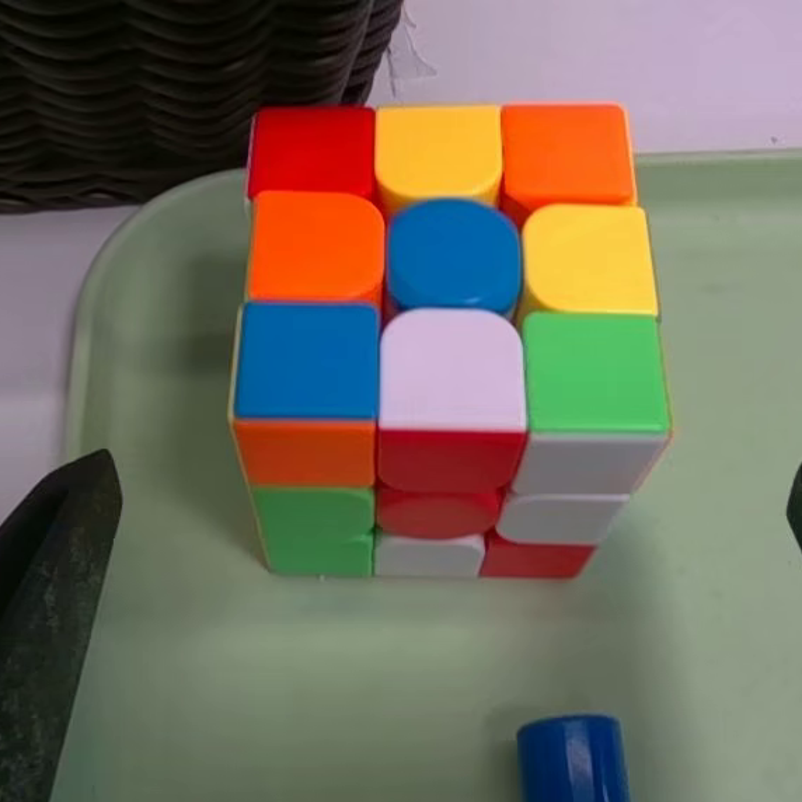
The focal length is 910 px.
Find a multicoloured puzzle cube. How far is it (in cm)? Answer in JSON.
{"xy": [447, 404], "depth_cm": 11.3}
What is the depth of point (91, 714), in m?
0.151
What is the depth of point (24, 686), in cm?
8.9
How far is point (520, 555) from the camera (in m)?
0.151
